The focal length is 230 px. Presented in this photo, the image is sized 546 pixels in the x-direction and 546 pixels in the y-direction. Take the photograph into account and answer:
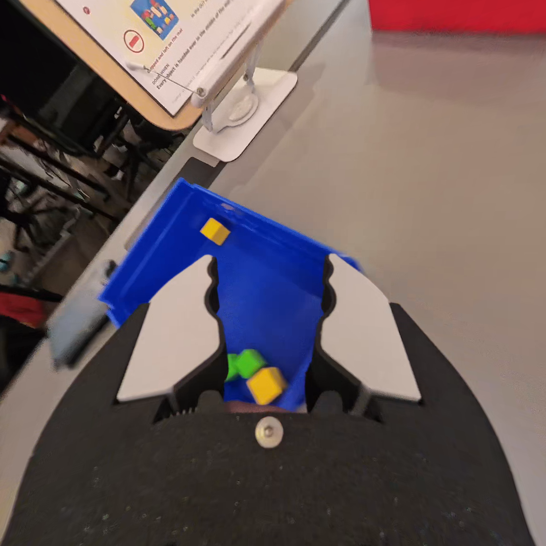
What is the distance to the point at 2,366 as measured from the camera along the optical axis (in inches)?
28.00

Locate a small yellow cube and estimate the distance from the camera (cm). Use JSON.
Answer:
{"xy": [215, 231], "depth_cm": 37.1}

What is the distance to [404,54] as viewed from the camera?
1.218ft

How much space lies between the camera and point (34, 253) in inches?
87.63

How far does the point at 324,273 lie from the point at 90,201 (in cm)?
270.0

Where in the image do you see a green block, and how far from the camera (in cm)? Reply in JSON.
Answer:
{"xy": [249, 363], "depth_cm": 28.4}

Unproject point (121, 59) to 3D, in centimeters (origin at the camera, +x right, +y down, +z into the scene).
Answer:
(-19.6, -27.5, 29.6)

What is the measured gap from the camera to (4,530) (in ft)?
1.375

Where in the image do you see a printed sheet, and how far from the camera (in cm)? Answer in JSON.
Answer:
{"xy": [165, 44], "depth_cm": 30.5}

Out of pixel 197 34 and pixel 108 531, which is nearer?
pixel 108 531

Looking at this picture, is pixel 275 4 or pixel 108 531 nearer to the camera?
pixel 108 531

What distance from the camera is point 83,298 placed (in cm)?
46.0

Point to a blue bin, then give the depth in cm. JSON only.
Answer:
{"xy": [165, 251], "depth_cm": 36.2}

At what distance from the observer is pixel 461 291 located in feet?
0.798

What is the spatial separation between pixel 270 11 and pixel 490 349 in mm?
504

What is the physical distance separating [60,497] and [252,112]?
56.2cm

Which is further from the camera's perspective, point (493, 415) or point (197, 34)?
point (197, 34)

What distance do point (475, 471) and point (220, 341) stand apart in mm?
67

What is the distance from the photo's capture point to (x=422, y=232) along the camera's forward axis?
27.7cm

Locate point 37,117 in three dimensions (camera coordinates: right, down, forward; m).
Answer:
(-1.184, -0.784, 1.151)

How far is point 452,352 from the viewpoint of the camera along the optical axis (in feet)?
0.757
